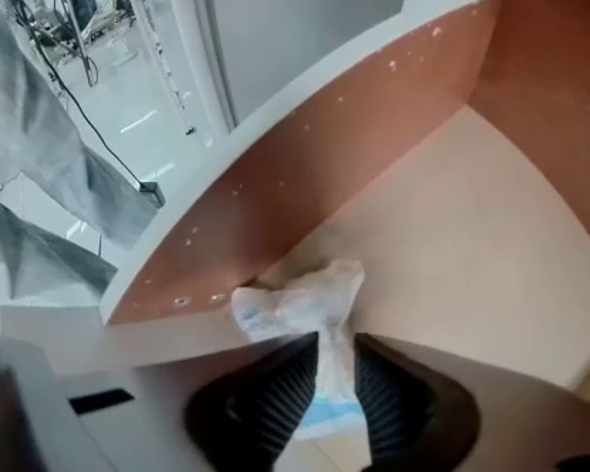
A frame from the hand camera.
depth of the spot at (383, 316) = 133 millimeters.
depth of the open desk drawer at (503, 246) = 103 millimeters.
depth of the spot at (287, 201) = 112 millimeters.
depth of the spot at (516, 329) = 91 millimeters.
